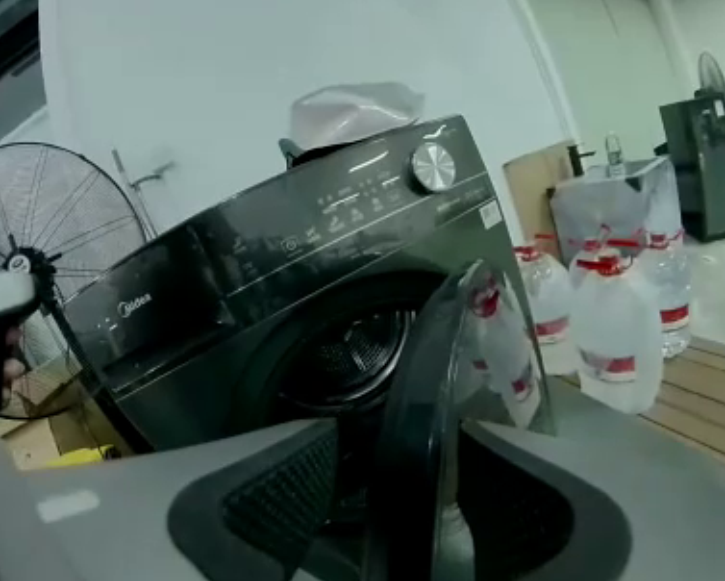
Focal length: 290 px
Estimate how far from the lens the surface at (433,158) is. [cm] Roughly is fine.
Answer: 34
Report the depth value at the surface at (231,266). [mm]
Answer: 305
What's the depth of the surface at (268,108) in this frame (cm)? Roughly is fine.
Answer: 94
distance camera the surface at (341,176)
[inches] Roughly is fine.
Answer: 13
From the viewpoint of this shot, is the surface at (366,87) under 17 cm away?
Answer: no
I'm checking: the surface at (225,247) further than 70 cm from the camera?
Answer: no
